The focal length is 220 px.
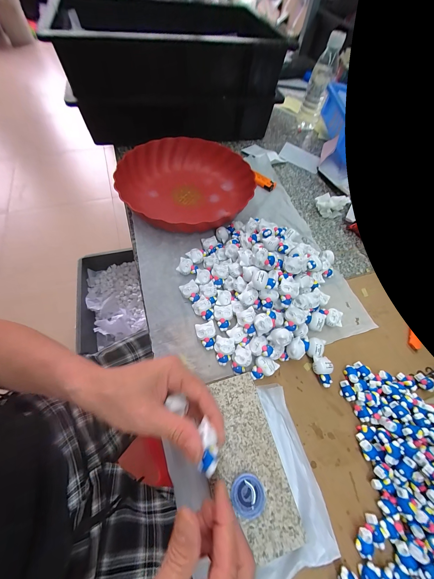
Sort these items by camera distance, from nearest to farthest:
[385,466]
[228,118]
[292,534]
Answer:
[292,534] → [385,466] → [228,118]

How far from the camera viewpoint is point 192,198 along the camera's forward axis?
443 millimetres

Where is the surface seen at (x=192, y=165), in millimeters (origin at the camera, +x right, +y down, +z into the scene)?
(-54, -273, 483)

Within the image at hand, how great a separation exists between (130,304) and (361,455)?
951 mm

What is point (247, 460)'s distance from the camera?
0.721ft

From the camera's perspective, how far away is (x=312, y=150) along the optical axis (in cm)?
56.7

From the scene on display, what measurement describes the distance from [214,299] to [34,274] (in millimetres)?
1237

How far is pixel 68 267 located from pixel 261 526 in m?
1.30

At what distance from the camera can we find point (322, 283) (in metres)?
0.34

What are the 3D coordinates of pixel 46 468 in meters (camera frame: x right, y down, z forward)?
(-0.225, 0.235, 0.288)

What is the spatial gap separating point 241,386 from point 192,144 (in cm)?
48.3

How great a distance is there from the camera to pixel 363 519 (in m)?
0.21

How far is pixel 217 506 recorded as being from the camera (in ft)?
0.51

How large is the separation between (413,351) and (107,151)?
1904 millimetres

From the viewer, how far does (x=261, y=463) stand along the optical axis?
0.718ft

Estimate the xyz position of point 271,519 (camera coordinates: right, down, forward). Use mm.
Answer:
(50, 209, 199)

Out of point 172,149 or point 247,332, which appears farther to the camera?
point 172,149

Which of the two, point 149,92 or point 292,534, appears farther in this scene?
point 149,92

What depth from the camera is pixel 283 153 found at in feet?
1.75

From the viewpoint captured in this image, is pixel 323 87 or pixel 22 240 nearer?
pixel 323 87

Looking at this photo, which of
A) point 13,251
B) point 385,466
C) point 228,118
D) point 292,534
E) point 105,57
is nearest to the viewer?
point 292,534

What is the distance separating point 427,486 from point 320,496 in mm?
106

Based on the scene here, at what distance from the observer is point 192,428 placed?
0.18 meters
